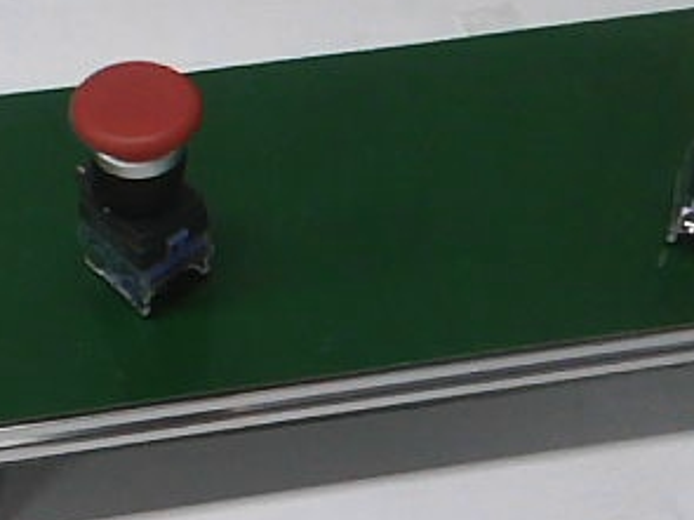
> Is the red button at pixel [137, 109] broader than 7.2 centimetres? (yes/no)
no
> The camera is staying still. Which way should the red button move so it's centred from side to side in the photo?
right
